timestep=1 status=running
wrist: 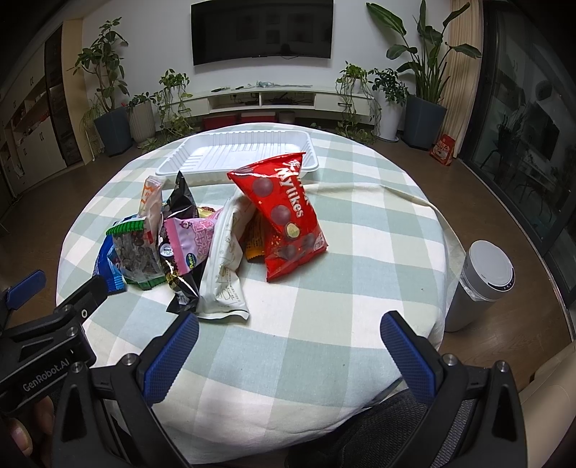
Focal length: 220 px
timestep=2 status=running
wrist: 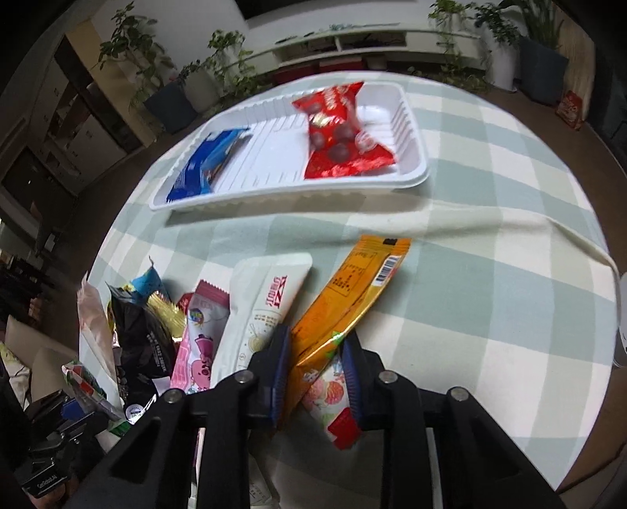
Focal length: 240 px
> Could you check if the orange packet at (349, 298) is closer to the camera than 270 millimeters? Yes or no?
Yes
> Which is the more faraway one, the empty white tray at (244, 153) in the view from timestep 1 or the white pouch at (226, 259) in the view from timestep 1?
The empty white tray
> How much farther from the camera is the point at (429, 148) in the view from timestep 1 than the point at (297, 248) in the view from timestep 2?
1614 millimeters
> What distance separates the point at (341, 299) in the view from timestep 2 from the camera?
118 millimeters
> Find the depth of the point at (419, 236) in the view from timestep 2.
147 millimeters
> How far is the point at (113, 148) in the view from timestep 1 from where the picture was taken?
1690 millimeters
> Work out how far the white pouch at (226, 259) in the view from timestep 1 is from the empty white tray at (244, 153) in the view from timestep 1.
314 millimeters
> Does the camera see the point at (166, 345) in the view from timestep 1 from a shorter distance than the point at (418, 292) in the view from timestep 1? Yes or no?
Yes
